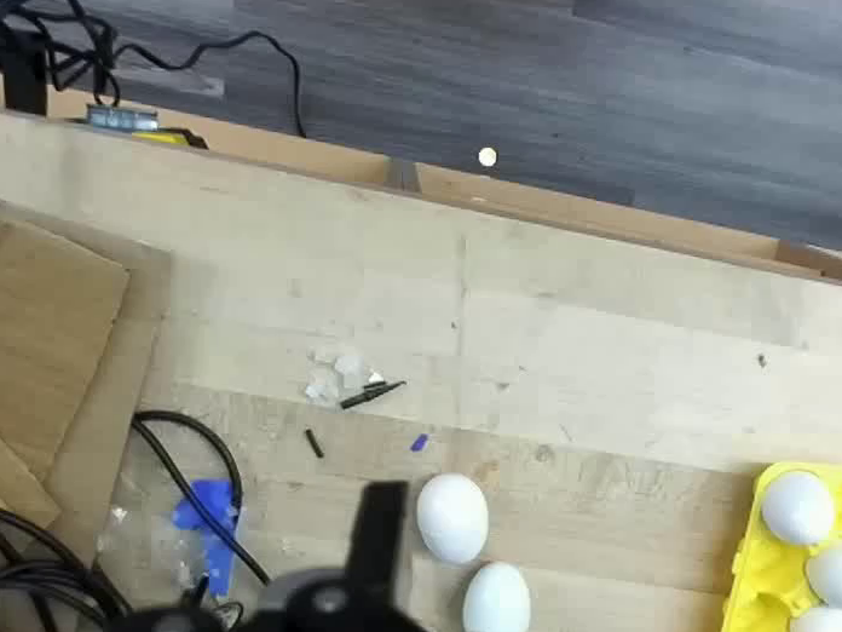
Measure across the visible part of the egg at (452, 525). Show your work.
Actual size ≈ 5.7 cm
Endpoints: (452, 474), (452, 562)
Size in pixels = 562 - 474 = 88 px
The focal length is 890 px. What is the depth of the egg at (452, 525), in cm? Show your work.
Distance = focal length * actual size / size in pixels = 890 * 5.7 / 88 = 57.6 cm
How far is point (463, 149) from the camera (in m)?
1.425
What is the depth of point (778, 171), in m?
1.486
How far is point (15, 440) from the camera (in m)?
0.518
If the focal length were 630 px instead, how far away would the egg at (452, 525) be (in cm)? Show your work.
Distance = focal length * actual size / size in pixels = 630 * 5.7 / 88 = 40.8 cm
